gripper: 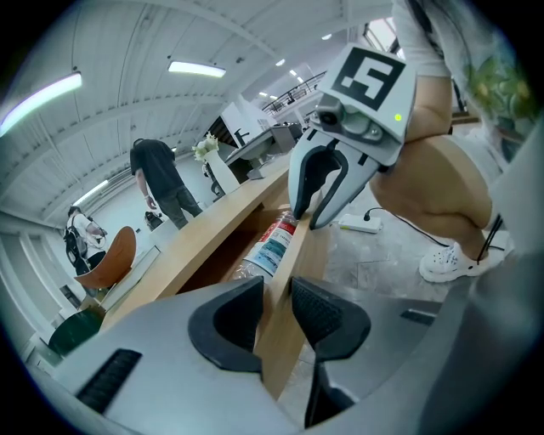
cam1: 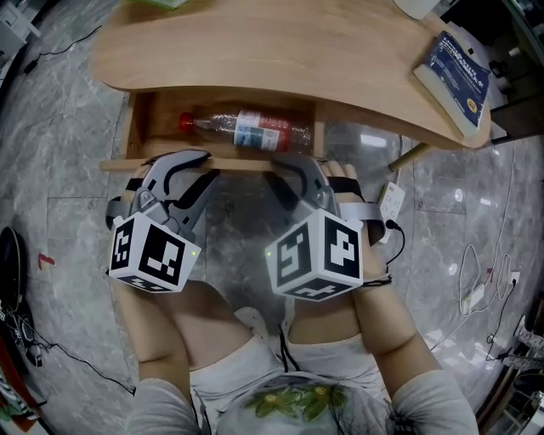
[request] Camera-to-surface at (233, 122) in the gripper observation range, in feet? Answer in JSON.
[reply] {"value_ft": 11.7}
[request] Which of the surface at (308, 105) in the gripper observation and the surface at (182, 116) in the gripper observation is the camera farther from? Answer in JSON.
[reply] {"value": "surface at (308, 105) in the gripper observation"}
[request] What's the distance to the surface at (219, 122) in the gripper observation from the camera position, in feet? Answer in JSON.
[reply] {"value_ft": 12.7}
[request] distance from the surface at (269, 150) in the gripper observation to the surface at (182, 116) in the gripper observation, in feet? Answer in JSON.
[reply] {"value_ft": 11.6}
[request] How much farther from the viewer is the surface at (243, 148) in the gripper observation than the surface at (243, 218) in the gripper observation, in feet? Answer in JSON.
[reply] {"value_ft": 3.4}
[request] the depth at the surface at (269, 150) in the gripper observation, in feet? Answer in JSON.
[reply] {"value_ft": 4.6}
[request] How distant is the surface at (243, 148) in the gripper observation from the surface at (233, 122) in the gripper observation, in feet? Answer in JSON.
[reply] {"value_ft": 11.3}
